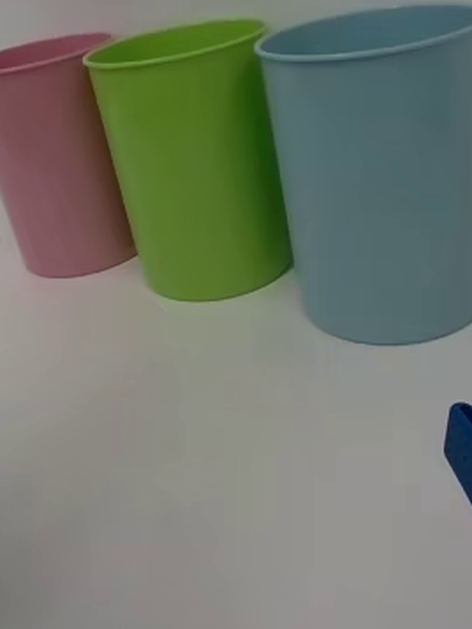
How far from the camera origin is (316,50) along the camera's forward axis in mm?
554

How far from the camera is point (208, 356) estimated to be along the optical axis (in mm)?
561

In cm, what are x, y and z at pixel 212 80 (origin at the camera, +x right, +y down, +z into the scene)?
(-1.9, -18.5, 53.1)

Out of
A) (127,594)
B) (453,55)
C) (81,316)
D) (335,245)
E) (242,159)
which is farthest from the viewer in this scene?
(81,316)

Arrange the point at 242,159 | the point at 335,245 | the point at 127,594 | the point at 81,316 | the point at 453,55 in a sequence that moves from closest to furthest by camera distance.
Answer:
the point at 127,594 → the point at 453,55 → the point at 335,245 → the point at 242,159 → the point at 81,316

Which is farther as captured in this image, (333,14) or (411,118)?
(333,14)

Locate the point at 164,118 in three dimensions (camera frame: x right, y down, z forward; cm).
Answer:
(-5.8, -15.8, 54.6)

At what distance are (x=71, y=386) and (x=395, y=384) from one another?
247mm

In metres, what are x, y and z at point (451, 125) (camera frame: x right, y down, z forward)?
(0.142, -0.125, 0.457)

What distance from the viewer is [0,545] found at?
0.42 m

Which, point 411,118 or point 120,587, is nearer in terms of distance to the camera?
point 120,587

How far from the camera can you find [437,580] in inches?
14.38

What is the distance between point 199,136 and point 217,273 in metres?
0.13

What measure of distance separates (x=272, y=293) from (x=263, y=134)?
0.14 meters

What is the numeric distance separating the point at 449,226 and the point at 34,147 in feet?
1.27

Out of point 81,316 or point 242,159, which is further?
point 81,316

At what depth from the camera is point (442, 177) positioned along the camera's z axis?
47.4cm

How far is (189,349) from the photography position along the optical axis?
575 mm

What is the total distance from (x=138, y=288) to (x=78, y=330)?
8.0 centimetres

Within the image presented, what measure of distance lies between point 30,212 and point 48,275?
0.07 m

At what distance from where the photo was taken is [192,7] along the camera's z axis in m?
0.65

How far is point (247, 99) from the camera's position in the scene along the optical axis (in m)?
0.55

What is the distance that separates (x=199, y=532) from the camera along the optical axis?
0.41m
